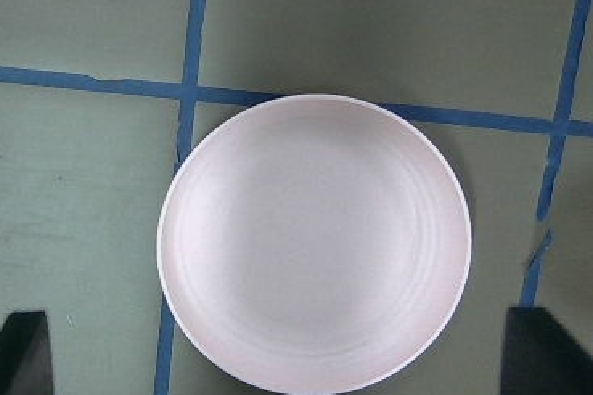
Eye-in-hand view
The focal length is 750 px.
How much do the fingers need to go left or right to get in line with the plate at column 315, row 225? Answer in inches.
About 1.7 inches right.

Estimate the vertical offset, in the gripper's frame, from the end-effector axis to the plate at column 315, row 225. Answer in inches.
You'd move 3.2 inches down.

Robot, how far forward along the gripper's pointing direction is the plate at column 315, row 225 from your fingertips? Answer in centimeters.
About 32.6 centimeters, forward only.

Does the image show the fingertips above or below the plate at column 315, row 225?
In the image, the fingertips are below the plate at column 315, row 225.

